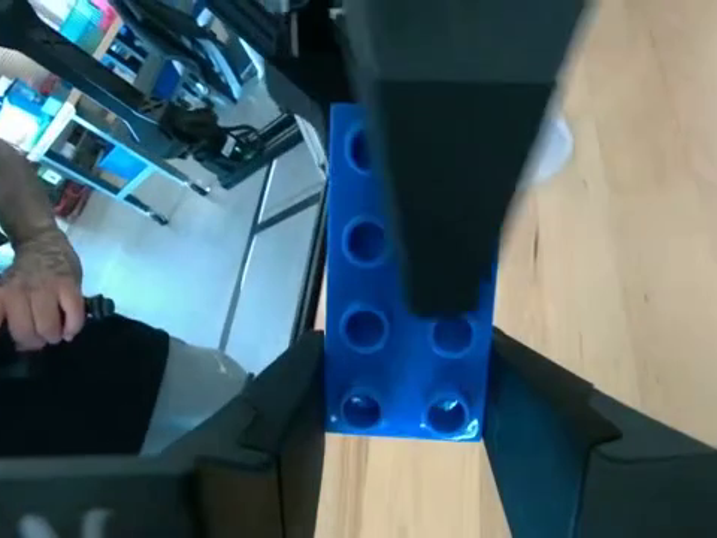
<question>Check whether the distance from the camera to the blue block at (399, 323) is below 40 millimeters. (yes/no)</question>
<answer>no</answer>
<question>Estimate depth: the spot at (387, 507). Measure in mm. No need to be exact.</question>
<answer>324 millimeters, roughly.</answer>
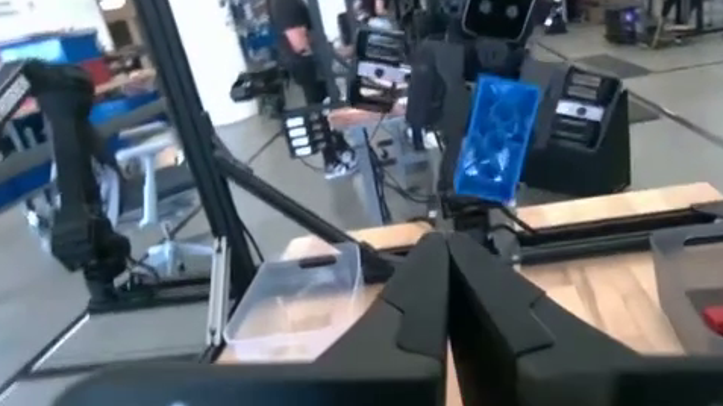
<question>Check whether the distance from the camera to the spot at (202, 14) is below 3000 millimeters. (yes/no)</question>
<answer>no</answer>
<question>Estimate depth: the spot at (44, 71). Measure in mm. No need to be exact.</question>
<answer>725 millimeters, roughly.</answer>
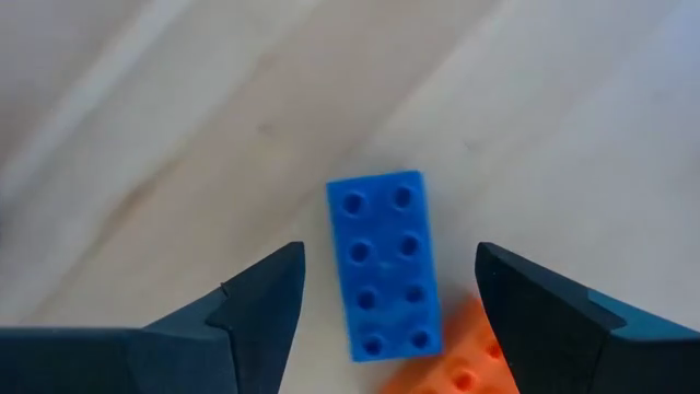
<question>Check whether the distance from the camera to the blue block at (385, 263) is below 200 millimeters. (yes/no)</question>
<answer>yes</answer>
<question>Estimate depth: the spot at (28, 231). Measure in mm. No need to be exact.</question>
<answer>133 millimeters, roughly.</answer>
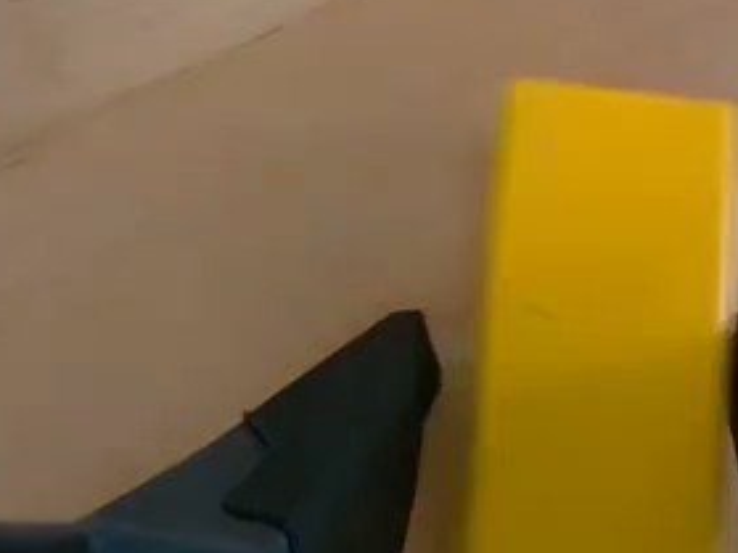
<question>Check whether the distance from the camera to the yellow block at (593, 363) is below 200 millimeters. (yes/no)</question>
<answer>yes</answer>
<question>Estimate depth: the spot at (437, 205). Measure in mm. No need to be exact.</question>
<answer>115 millimeters, roughly.</answer>
